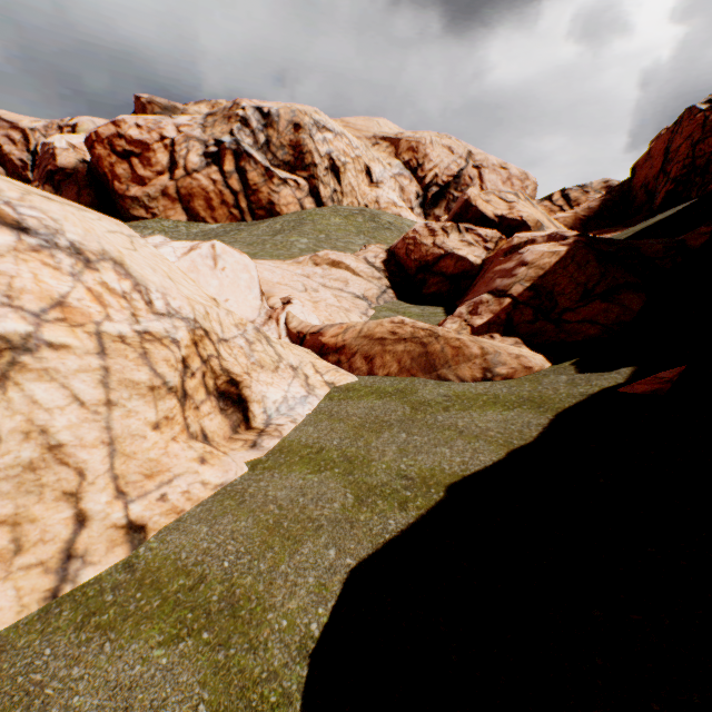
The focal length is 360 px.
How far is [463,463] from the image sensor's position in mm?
6238

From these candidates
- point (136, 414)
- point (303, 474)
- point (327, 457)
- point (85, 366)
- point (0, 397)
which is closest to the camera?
point (0, 397)

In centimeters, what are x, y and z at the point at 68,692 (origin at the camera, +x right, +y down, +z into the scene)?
(-290, 339, 359)

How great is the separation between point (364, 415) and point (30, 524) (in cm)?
583

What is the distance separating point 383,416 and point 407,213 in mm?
53922

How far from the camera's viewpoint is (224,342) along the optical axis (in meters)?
8.05

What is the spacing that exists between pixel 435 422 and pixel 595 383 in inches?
142

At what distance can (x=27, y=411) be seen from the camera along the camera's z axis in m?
4.73

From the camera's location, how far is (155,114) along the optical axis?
54.8 metres

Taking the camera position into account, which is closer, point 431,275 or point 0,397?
point 0,397

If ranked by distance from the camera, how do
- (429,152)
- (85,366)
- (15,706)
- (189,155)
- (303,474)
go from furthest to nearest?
(429,152) → (189,155) → (303,474) → (85,366) → (15,706)

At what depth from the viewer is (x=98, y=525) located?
5066mm

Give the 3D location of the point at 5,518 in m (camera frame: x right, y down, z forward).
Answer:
(-4.42, 2.05, 4.48)

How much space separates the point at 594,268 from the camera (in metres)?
12.5

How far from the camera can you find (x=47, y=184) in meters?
42.9

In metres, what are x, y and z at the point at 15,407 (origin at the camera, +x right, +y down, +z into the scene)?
(-4.46, 0.68, 4.66)

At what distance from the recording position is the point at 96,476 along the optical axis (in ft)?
17.2

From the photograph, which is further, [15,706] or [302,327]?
[302,327]

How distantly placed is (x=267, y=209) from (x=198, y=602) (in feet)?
143

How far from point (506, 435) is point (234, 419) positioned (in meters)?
5.64

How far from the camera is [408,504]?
18.2 feet

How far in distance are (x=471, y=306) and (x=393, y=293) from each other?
7.05 m

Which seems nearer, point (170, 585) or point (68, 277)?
point (170, 585)
